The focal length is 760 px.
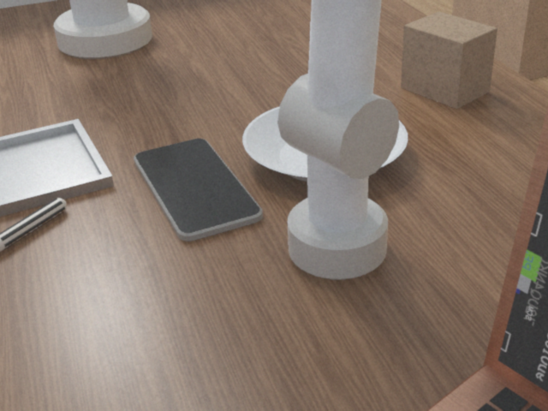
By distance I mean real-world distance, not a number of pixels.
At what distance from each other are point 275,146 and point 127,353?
28.7cm

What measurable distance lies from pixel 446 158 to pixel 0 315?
416 mm

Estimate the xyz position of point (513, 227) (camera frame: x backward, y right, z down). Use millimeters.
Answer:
(-618, 196, 18)

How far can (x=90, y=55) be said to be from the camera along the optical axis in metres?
0.951

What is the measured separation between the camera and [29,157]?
745 mm

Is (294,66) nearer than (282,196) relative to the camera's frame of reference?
No

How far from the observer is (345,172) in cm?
51.4

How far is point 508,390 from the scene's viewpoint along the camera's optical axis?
1.498ft

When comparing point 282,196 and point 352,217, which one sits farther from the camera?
point 282,196

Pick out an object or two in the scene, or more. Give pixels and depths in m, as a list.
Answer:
- box (448, 58): 0.781 m
- screwdriver (15, 233): 0.624 m
- phone (196, 189): 0.672 m

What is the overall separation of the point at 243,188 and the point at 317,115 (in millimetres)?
172

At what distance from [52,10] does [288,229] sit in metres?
0.711

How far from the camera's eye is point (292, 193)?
0.676 meters

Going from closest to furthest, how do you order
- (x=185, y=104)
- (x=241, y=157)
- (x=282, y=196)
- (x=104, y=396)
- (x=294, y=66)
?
(x=104, y=396), (x=282, y=196), (x=241, y=157), (x=185, y=104), (x=294, y=66)

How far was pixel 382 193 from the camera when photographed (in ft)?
2.193

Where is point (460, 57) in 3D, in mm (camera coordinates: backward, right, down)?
(-769, 189, -150)

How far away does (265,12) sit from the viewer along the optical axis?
1078 millimetres

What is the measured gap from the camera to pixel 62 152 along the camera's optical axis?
750mm
